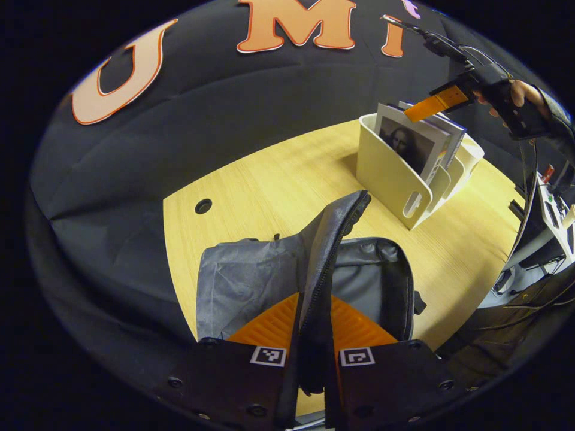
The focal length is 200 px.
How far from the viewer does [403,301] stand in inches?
9.42

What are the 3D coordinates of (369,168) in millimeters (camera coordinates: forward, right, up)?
(408, 191, 127)

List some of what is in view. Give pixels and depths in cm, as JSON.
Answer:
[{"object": "grey schoolbag", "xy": [254, 278], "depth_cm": 33.0}, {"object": "cream bookshelf", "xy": [392, 176], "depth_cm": 34.8}, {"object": "wooden table", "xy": [263, 179], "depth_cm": 53.3}]

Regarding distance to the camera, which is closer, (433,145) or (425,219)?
(433,145)

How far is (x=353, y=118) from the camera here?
63.2 centimetres

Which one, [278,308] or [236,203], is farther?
[236,203]

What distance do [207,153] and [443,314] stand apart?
2.537 ft

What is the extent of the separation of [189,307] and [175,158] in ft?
1.496

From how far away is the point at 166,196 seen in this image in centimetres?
56.4

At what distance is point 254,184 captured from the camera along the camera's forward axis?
0.527 meters

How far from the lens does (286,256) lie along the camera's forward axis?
35.2 cm

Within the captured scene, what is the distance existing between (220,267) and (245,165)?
14.88 inches

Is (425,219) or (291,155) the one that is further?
(291,155)

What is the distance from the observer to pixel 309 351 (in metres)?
0.073

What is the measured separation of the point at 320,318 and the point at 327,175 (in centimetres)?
46.5

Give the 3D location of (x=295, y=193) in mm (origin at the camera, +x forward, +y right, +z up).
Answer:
(486, 20, 65)

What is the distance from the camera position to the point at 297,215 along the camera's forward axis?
44.1 centimetres

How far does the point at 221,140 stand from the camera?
518 millimetres
